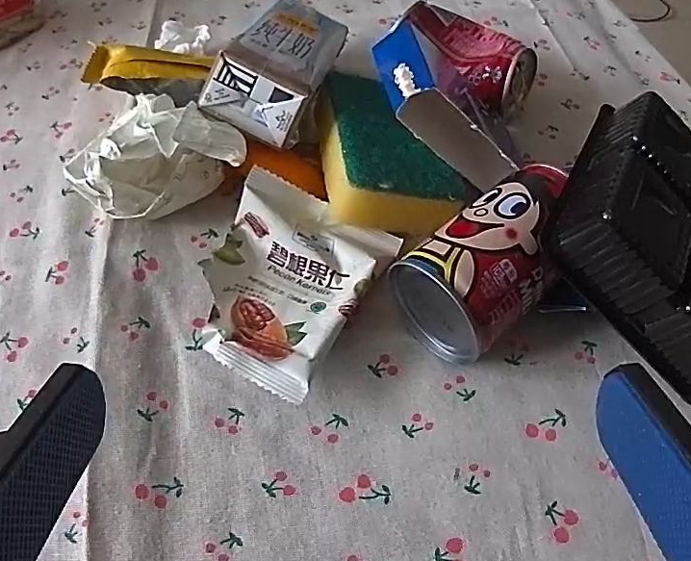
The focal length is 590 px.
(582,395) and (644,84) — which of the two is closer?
(582,395)

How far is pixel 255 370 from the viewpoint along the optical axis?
0.222 meters

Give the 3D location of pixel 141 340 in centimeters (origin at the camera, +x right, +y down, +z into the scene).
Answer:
(-8.8, 2.7, 24.5)

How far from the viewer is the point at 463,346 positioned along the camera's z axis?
231 mm

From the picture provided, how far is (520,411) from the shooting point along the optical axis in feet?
0.757

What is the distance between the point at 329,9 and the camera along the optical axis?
39.9 cm

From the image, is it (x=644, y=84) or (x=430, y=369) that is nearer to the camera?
(x=430, y=369)

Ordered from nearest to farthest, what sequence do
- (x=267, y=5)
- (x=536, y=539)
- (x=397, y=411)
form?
(x=536, y=539), (x=397, y=411), (x=267, y=5)

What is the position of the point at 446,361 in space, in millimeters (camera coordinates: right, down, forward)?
(42, 34, 244)

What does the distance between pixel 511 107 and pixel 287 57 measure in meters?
0.138

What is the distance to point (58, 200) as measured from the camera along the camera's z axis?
286mm

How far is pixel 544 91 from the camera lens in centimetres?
34.9

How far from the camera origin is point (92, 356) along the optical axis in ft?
0.776

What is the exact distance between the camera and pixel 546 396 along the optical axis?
23.4cm

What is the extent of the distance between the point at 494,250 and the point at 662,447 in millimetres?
143

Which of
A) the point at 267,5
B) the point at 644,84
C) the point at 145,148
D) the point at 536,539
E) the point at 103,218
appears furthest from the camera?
the point at 267,5

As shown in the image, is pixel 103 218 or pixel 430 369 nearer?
pixel 430 369

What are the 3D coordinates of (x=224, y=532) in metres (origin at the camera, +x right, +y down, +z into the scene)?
(-0.044, 0.094, 0.202)

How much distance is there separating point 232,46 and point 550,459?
0.739 ft

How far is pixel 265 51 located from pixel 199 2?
19.0 cm

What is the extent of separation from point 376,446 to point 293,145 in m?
0.149

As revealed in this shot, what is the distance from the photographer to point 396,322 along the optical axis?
0.255m

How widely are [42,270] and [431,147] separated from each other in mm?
194
